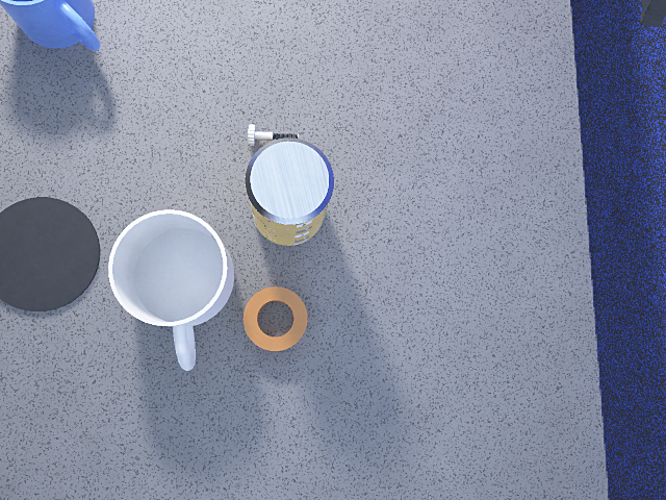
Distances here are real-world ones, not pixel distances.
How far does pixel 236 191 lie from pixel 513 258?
266mm

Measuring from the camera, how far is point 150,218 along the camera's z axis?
0.51 metres

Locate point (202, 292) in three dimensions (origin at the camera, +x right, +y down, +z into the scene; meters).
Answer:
(-0.117, 0.038, 0.577)

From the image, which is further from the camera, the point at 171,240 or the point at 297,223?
the point at 171,240

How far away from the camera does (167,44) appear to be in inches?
23.93

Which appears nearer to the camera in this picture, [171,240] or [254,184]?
[254,184]

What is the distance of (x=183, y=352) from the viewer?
0.51m

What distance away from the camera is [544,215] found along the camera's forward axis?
0.61 m

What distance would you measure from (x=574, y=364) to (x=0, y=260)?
526 mm

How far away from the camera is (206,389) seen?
1.870ft

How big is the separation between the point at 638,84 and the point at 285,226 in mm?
612

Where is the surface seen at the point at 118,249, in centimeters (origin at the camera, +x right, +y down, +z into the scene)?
(-16.9, 0.0, 50.8)

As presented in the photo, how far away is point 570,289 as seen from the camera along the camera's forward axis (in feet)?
1.99

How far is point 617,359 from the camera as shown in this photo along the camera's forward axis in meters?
0.92

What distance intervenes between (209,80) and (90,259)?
19.8 cm

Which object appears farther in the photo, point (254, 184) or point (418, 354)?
point (418, 354)

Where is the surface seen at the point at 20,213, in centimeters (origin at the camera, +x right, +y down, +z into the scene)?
(-27.7, -3.3, 57.3)

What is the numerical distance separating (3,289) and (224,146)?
23.0cm

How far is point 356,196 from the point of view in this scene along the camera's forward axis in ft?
1.98

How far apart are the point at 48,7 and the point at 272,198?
25.7 centimetres

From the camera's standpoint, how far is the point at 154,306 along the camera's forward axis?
1.876 feet
